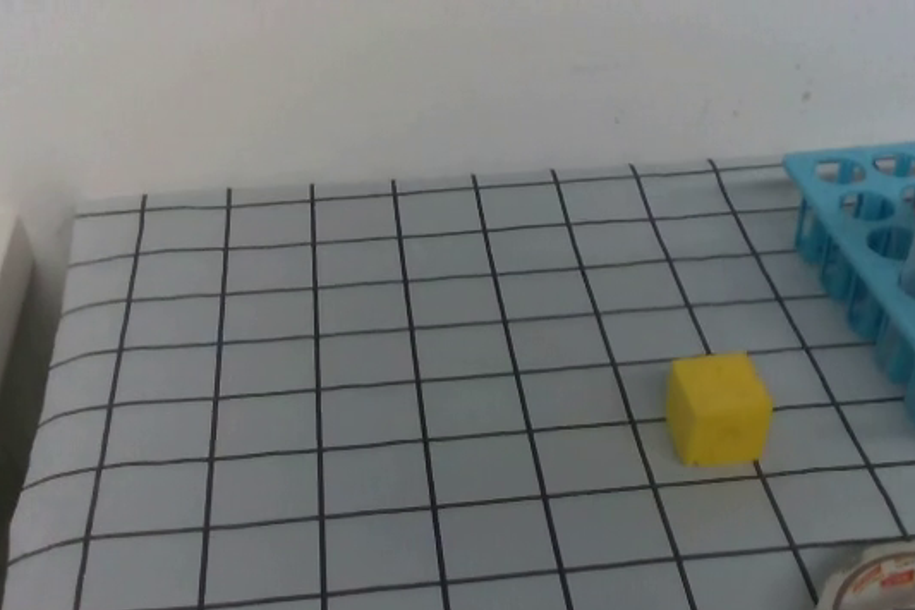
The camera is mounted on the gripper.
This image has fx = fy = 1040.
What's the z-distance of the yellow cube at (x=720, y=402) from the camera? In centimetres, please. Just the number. 47.7
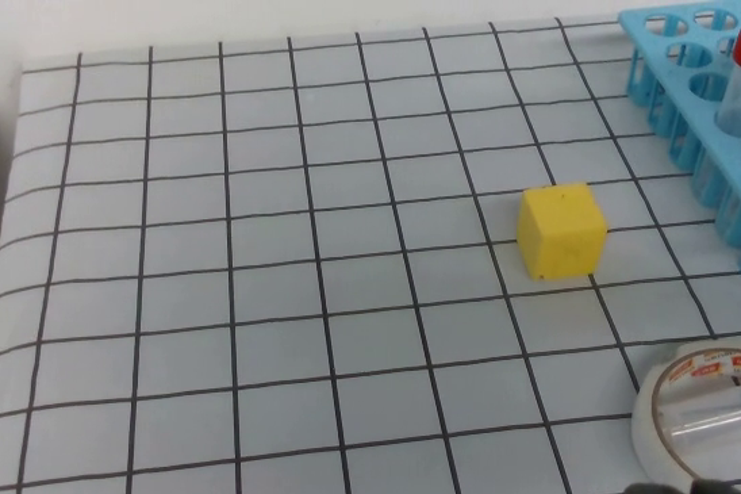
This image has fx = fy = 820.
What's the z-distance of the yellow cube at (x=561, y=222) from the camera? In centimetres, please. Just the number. 45.2
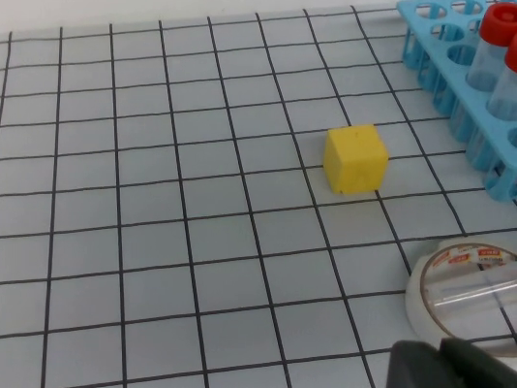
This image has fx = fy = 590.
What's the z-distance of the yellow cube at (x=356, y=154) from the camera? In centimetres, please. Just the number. 44.9
